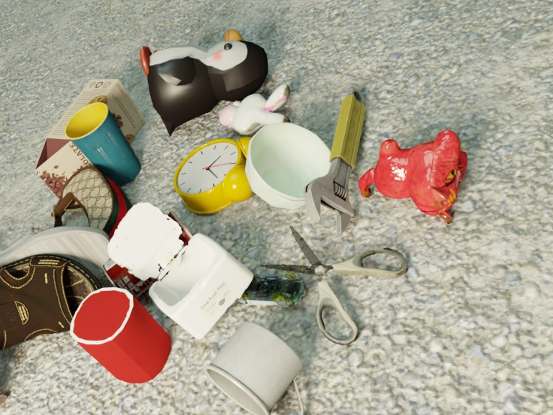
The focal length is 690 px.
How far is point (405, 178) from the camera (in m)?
0.748
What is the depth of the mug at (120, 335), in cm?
84.8
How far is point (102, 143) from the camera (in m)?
1.049
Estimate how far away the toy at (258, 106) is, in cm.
103.3
